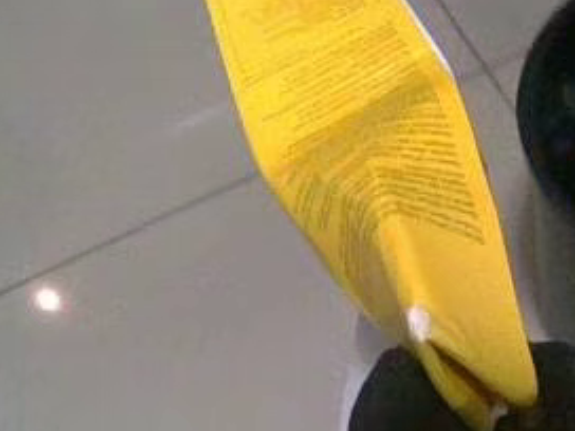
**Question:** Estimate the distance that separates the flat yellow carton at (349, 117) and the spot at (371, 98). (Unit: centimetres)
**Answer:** 0.4

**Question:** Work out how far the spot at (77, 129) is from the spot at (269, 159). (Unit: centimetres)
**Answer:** 80.8

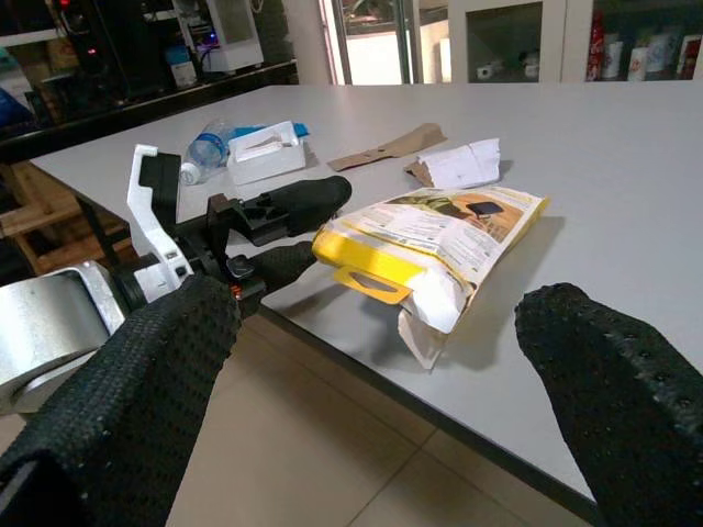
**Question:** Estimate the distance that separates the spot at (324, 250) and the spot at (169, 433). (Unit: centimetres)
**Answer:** 21.7

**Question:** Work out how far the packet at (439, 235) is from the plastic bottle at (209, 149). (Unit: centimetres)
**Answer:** 47.3

